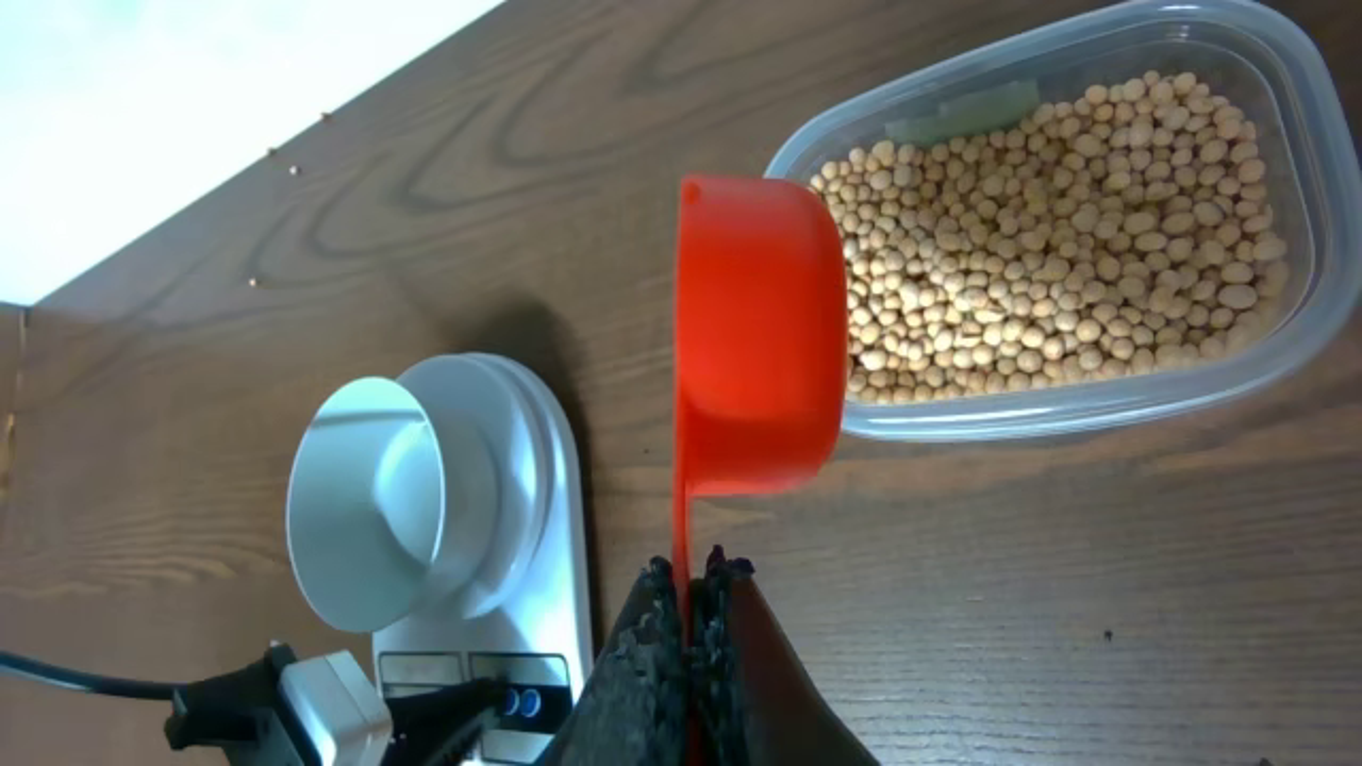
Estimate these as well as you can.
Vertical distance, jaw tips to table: 8.1 inches.
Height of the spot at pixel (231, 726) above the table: 6.0 inches.
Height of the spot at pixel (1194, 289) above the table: 1.9 inches.
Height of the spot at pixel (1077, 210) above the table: 1.8 inches.
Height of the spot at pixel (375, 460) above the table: 1.9 inches.
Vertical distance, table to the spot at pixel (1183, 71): 1.9 inches.
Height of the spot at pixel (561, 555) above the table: 0.9 inches.
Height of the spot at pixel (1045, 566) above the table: 0.0 inches.
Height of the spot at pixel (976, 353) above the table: 2.1 inches.
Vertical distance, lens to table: 11.5 inches.
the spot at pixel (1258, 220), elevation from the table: 1.9 inches.
